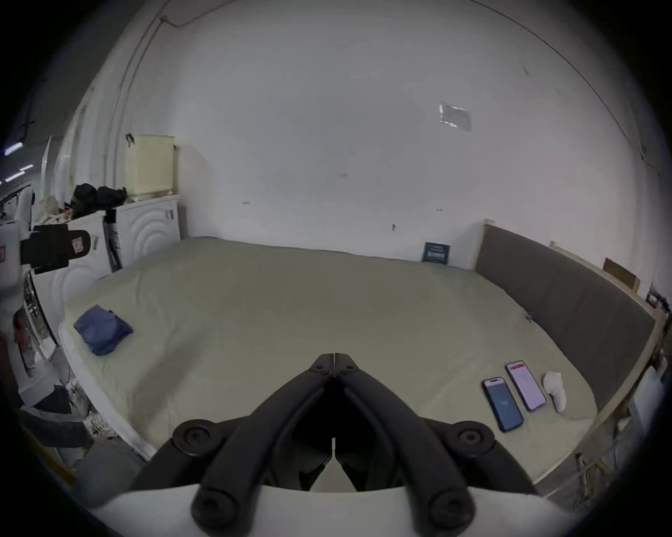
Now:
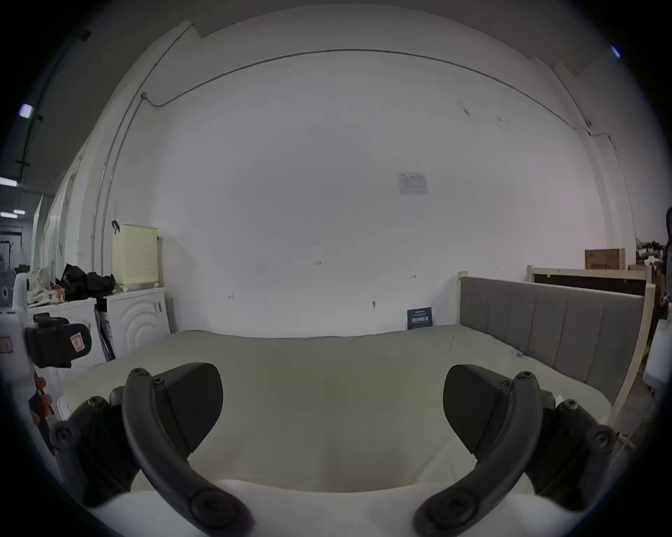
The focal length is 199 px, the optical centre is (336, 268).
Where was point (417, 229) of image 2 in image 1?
[452, 164]
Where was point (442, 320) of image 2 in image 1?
[458, 262]
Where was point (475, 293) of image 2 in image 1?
[497, 245]
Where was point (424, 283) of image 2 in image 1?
[448, 220]
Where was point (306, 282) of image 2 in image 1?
[326, 193]
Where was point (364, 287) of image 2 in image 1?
[386, 209]
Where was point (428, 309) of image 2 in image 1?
[447, 247]
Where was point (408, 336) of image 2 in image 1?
[421, 270]
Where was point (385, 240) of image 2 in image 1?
[417, 166]
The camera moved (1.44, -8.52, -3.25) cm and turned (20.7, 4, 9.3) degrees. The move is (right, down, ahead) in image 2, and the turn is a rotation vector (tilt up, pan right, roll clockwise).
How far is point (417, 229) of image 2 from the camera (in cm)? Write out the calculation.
Same point in image 1: (452, 164)
Lens distortion: too large to triangulate
Depth by eye ≈ 122.3 cm
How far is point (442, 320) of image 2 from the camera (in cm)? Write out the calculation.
Same point in image 1: (458, 262)
Lens distortion: too large to triangulate
Depth by eye ≈ 121.5 cm
